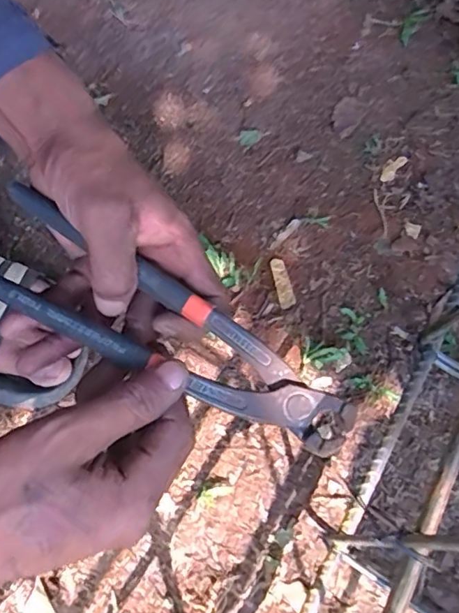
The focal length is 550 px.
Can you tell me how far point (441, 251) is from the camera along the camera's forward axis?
547 mm

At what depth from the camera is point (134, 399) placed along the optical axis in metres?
0.247

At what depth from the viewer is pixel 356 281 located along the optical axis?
538 millimetres

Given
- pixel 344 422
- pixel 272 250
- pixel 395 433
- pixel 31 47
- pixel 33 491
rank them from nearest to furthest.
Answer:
pixel 33 491 < pixel 344 422 < pixel 31 47 < pixel 395 433 < pixel 272 250

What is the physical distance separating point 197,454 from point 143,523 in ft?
0.749

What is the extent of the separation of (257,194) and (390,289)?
6.71 inches

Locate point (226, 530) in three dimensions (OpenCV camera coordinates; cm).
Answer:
(-0.3, 18.0, 44.4)

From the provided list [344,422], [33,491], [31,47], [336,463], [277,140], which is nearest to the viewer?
[33,491]

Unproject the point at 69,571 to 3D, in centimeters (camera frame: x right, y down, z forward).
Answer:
(-12.5, 20.6, 42.7)

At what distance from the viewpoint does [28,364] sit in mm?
277

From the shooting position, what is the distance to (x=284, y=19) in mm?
682

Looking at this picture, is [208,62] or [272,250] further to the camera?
[208,62]

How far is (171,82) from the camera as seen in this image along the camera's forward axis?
64.8 centimetres

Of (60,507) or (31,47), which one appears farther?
(31,47)

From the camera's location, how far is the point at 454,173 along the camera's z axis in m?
0.590

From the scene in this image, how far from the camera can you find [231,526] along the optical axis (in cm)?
44.5

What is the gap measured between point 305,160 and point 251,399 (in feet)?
1.307

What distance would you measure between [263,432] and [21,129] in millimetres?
305

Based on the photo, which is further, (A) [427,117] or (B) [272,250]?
(A) [427,117]

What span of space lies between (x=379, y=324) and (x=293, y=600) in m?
0.247

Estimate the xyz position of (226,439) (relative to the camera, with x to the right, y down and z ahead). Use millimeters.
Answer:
(-3, 115, 474)

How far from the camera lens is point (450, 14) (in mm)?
685

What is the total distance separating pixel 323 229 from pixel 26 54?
1.111 ft
